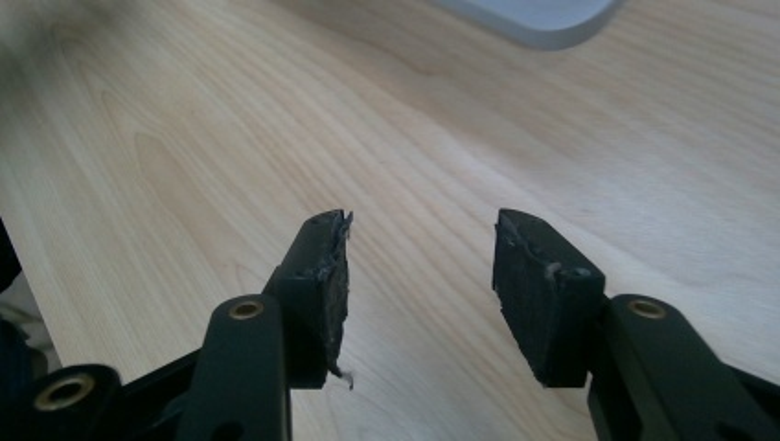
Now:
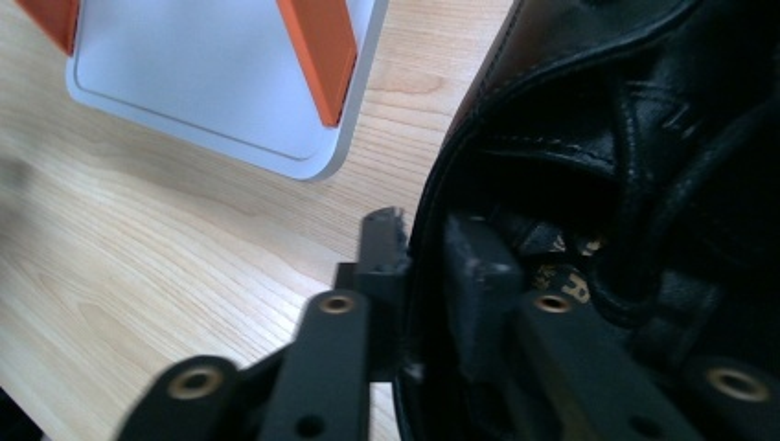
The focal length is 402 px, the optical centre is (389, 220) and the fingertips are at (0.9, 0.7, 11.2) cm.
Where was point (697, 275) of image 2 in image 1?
out of view
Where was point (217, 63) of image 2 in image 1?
out of view
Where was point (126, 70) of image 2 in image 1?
out of view
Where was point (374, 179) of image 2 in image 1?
[639, 62]
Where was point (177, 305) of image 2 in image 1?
[269, 161]
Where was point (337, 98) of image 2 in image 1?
out of view
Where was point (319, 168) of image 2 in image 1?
[563, 24]
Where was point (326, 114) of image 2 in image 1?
out of view
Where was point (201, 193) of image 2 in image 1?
[361, 37]
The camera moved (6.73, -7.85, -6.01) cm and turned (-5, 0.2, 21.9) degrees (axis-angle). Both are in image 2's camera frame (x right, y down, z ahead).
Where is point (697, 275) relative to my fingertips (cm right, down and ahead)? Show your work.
In image 1: out of view, so can't triangulate
Depth by eye ≈ 11.7 cm
Right of the camera = (x - centre x) * depth / focal length = (697 - 389) * 11.7 / 402 = 9.0 cm
Down from the camera = (y - centre y) * depth / focal length = (275 - 220) * 11.7 / 402 = 1.6 cm
Offset = (right, down, depth) - fingertips = (9.0, 1.6, 11.7) - (0.9, 0.7, 11.2) = (8.1, 0.9, 0.5) cm
If I closed now, would that point be between the fingertips? no
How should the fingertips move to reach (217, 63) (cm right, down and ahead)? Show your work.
In image 1: out of view, so can't triangulate
Depth by eye ≈ 22.7 cm
Right of the camera ≈ -9.8 cm
Down from the camera ≈ -9.0 cm
Offset = (right, down, depth) - fingertips = (-9.8, -9.0, 22.7) - (0.9, 0.7, 11.2) = (-10.7, -9.7, 11.5) cm
If I closed now, would that point be between the fingertips? no
